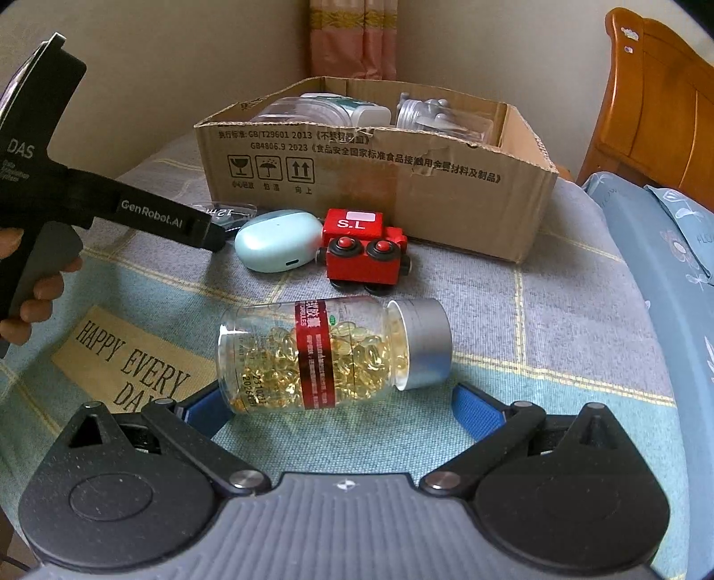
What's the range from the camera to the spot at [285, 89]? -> 11.8 inches
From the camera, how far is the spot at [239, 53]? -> 19.9 inches
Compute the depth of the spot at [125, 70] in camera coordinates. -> 11.5 inches
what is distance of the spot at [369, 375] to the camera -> 5.0 inches
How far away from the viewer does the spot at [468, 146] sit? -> 6.5 inches
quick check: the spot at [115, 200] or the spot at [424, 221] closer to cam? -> the spot at [115, 200]
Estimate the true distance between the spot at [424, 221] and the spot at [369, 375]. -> 5.0 inches
